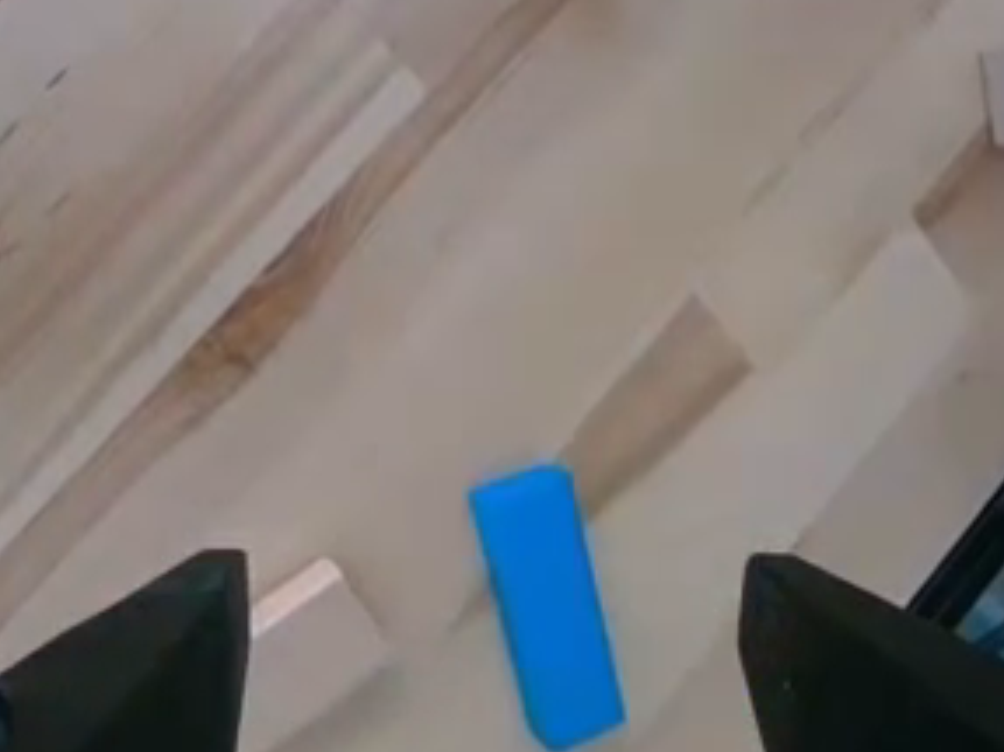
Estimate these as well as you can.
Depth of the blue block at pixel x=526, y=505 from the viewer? Its depth is about 30.1 cm.
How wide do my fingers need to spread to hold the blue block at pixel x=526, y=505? I'd say 2.7 cm.
